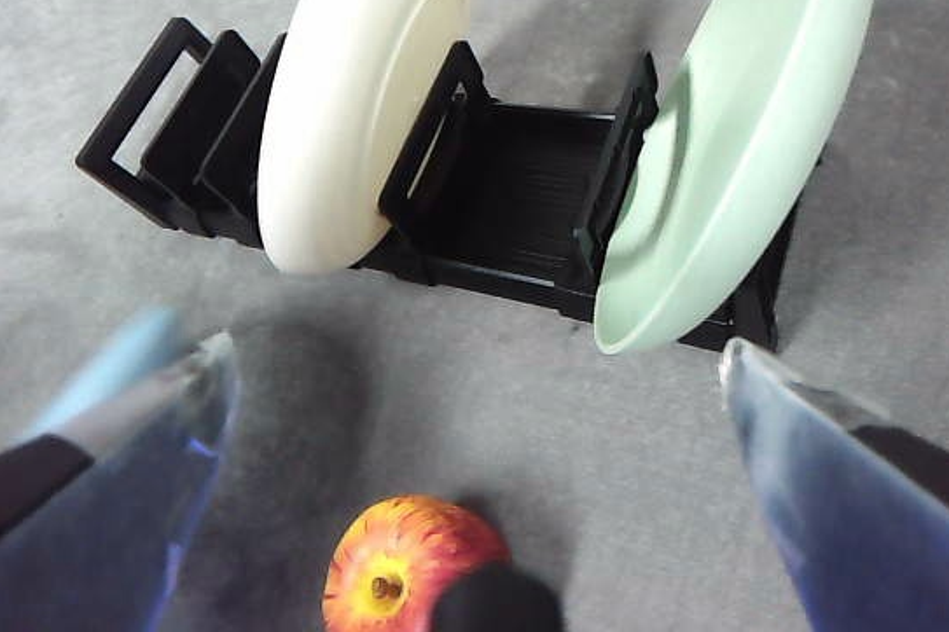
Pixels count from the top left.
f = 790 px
Is the apple seen at [409, 545] positioned to the left or right of the gripper in this frame? Answer: Confirmed: left.
Robot, how far forward along the gripper's axis is the apple seen at [409, 545] from your fingertips? Answer: Roughly 12 cm.
How far above or below the gripper's pointing line does the apple seen at [409, 545] sit in the in-hand camera? Answer: Just 15 cm down.
